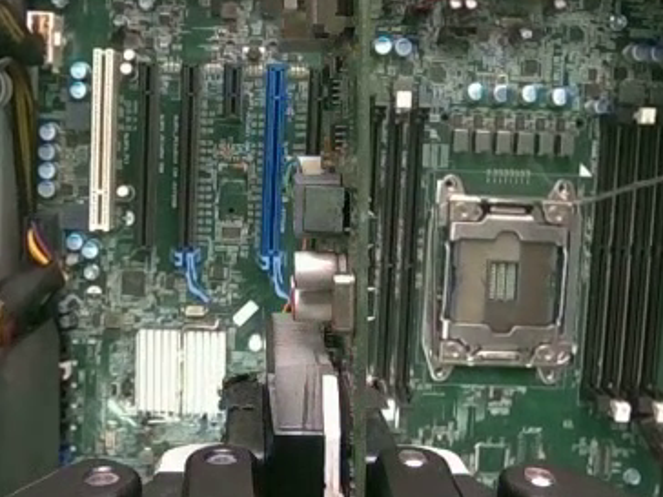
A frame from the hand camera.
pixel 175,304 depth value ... 35.1 cm
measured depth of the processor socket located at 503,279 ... 36.5 cm
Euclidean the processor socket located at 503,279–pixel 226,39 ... 18.0 cm
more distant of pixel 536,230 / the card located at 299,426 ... Pixel 536,230
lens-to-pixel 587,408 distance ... 38.2 cm
